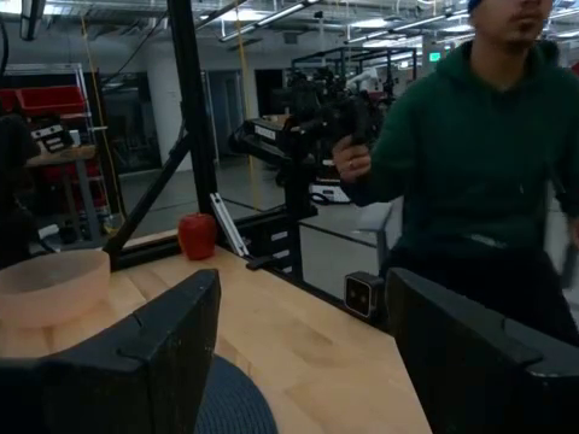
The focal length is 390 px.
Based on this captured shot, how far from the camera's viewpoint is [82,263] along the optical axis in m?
0.621

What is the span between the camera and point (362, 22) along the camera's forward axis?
4.673 m

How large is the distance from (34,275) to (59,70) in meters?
4.392

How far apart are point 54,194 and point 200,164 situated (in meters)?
3.002

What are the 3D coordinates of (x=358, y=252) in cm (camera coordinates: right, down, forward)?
(51.0, 26.3, 291.0)

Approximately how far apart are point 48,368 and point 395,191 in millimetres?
858

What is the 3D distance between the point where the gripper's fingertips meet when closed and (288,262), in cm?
84.8

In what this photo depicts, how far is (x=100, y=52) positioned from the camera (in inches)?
171.54

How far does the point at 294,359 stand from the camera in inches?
16.78

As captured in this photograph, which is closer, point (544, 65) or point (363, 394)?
point (363, 394)

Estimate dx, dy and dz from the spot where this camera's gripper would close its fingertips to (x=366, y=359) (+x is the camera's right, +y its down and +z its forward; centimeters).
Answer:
(7.6, 13.3, 31.0)

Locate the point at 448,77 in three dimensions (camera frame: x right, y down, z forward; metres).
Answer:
(0.329, -0.289, 0.821)

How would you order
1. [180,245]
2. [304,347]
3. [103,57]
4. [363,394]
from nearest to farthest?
1. [363,394]
2. [304,347]
3. [180,245]
4. [103,57]

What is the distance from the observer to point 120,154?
15.028 feet

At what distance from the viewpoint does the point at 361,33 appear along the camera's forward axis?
15.466ft

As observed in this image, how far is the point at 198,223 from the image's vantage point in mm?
738

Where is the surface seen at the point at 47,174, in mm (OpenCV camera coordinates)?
(-1997, -354, 3135)

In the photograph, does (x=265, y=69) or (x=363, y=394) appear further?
(x=265, y=69)

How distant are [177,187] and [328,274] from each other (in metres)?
3.632

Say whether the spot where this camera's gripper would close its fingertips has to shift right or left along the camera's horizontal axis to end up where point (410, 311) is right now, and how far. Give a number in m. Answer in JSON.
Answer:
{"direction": "right", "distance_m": 0.023}

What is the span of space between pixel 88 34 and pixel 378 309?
4.944m

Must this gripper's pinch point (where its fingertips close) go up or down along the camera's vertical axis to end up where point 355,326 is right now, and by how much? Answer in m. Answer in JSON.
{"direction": "down", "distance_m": 0.115}

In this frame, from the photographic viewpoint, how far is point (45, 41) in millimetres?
4001

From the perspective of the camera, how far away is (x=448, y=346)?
0.257ft

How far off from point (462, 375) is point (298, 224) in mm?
885

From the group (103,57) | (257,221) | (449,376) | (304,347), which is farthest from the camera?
(103,57)

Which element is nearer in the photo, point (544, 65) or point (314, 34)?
point (544, 65)
